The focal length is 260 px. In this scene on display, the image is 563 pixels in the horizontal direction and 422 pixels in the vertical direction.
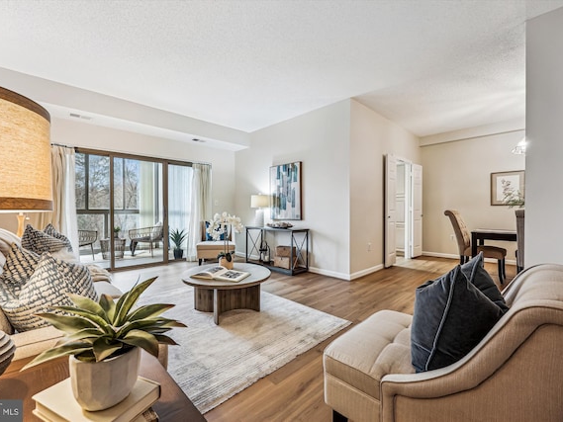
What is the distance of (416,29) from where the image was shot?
2.47m

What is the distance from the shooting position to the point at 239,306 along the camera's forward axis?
2.68 meters

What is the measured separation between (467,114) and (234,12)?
453cm

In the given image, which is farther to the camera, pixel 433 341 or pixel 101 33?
pixel 101 33

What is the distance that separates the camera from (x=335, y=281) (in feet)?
13.1

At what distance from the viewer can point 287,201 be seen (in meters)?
4.89

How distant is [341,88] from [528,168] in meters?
2.29

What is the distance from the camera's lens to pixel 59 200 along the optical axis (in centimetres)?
384

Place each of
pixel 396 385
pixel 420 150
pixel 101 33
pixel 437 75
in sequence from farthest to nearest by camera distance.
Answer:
pixel 420 150, pixel 437 75, pixel 101 33, pixel 396 385

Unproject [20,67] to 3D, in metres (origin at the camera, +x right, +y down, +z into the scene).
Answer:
(-3.07, -1.68, 2.93)

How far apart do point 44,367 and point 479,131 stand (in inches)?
276

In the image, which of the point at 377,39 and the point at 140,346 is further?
the point at 377,39

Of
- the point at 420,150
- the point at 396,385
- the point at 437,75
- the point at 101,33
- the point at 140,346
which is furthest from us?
the point at 420,150

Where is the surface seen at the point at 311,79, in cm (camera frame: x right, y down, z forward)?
(38, -171, 340)

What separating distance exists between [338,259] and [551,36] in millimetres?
3223

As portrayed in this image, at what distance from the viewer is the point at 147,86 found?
3476 millimetres

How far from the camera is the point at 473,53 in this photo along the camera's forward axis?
2.93m

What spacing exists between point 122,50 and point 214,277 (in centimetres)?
253

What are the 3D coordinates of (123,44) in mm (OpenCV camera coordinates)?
(-1596, -1671, 2553)

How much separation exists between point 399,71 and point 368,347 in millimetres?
3260

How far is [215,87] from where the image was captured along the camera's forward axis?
140 inches

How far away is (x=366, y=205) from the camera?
438 centimetres

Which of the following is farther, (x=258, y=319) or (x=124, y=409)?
(x=258, y=319)
